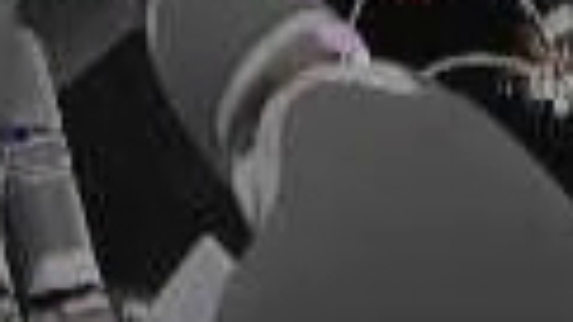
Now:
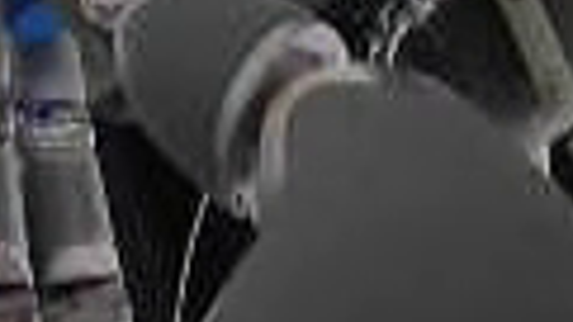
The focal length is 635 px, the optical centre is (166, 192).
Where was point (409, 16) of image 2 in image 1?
out of view
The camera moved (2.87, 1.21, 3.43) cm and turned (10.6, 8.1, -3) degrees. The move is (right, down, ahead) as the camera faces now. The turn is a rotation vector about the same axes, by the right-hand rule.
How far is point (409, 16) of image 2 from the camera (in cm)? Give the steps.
Match in image 1: out of view, so can't triangulate
Estimated depth ≈ 112.6 cm
